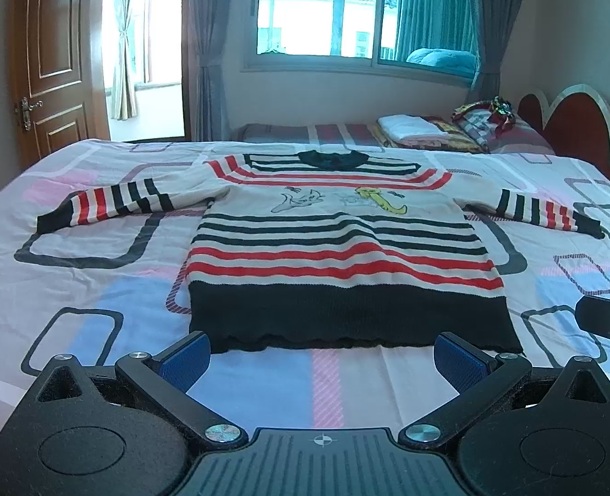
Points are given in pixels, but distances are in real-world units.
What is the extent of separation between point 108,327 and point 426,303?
35.1 cm

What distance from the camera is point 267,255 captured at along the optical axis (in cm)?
43.7

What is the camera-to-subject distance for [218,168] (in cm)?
67.9

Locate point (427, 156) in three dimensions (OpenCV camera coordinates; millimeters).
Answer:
(319, -244, 839)

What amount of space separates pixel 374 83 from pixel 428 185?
1760mm

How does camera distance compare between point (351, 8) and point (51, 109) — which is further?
point (351, 8)

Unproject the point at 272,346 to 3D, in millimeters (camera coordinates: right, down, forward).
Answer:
(-31, 94, 315)

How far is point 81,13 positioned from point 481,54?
9.068 feet

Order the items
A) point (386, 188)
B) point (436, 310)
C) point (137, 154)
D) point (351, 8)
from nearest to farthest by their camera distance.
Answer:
point (436, 310) < point (386, 188) < point (137, 154) < point (351, 8)

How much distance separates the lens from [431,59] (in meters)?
2.306

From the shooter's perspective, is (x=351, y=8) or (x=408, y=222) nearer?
(x=408, y=222)

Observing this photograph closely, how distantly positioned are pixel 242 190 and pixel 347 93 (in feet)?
6.001

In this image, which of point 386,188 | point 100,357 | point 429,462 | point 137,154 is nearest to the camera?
point 429,462

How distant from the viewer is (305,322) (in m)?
0.338

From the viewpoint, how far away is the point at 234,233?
48.0cm

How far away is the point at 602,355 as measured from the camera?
0.279 meters

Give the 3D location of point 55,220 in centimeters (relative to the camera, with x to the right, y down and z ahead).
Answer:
(-44.0, -5.0, 48.3)

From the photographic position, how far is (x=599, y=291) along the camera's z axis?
38.3cm

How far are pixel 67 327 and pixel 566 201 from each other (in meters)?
1.001

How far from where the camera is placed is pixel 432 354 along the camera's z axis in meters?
0.305

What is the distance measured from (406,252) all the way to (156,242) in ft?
1.154

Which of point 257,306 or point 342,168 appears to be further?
point 342,168

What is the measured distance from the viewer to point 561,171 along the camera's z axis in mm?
815
